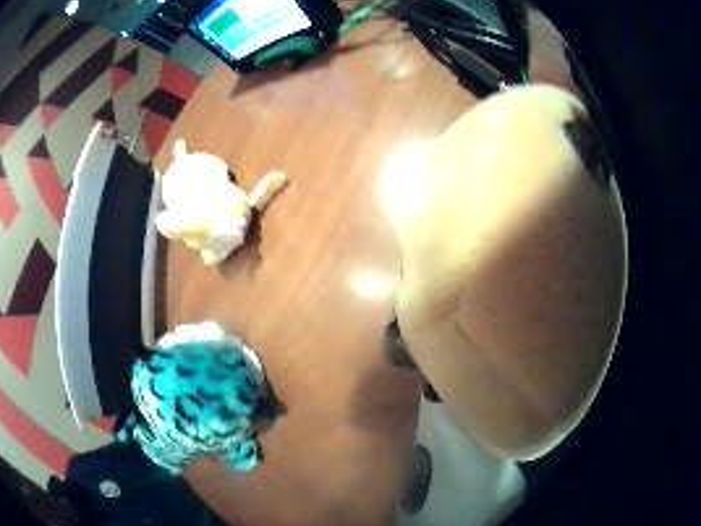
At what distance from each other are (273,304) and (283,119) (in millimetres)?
153

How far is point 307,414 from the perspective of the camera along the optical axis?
111 millimetres

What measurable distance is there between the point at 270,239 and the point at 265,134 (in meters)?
0.099

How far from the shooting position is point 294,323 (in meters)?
0.120

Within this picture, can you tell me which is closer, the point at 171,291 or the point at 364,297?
the point at 364,297

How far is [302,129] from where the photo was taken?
135mm

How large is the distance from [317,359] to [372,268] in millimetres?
62

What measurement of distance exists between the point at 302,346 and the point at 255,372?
1.35 inches

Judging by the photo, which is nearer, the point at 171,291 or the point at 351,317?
the point at 351,317

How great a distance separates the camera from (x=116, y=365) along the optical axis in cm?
9.7

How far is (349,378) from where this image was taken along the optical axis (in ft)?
0.355

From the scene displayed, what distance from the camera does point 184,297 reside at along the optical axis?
15.5 cm

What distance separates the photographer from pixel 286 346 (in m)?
0.120

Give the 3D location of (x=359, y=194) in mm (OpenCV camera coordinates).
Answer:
(7, -40, 118)

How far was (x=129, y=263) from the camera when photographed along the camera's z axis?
128 mm

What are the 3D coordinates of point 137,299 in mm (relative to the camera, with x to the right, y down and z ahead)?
(-222, 48, 136)

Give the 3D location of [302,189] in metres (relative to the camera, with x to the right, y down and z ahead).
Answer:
(-0.031, -0.050, 0.129)

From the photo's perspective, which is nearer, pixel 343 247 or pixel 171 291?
pixel 343 247

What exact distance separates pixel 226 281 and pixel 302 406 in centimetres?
10.8

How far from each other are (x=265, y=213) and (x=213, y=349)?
0.100 metres

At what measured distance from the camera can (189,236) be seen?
0.097 m
